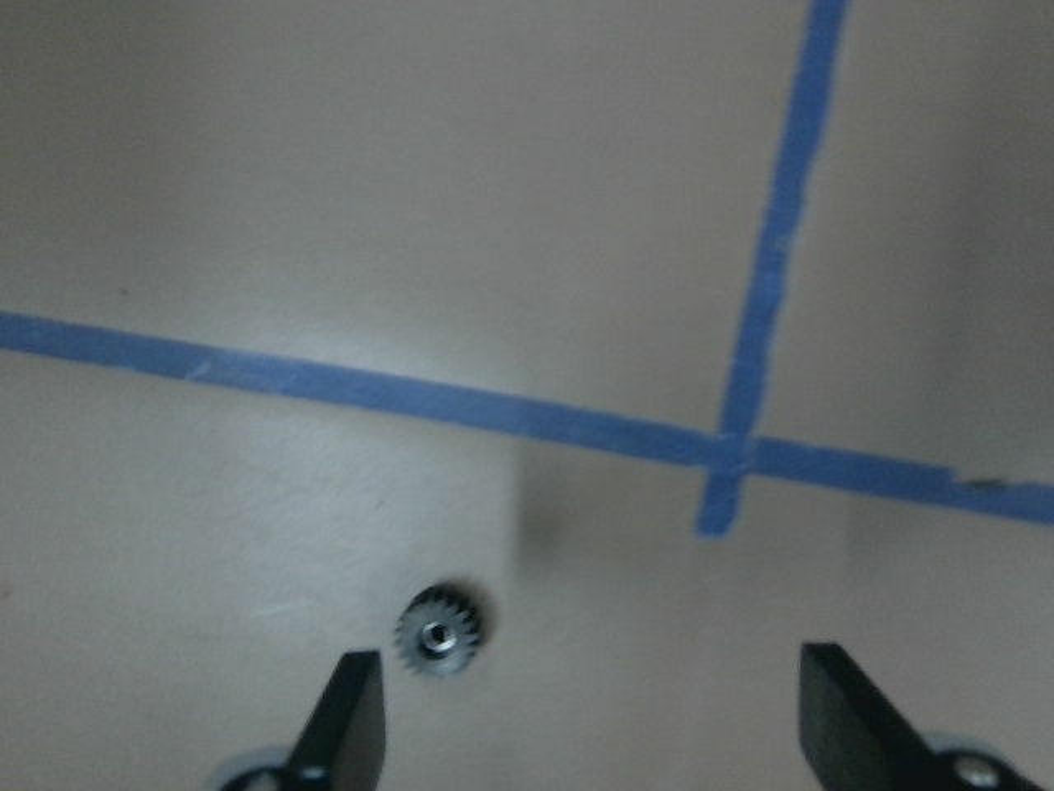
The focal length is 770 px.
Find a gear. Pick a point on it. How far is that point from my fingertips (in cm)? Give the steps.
Where the fingertips would meet: pixel (586, 671), depth: about 16.0 cm
Gear: pixel (437, 633), depth: about 19.8 cm
Forward = object depth - fingertip depth = 19.8 - 16.0 = 3.8 cm
Right of the fingertips: about -3.6 cm
Down from the fingertips: about 0.4 cm
Straight-line distance = sqrt(forward^2 + right^2 + down^2) = sqrt(3.8^2 + (-3.6)^2 + 0.4^2) = 5.2 cm
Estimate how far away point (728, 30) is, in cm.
18.3
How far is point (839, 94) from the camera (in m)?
0.183
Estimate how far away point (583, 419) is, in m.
0.195
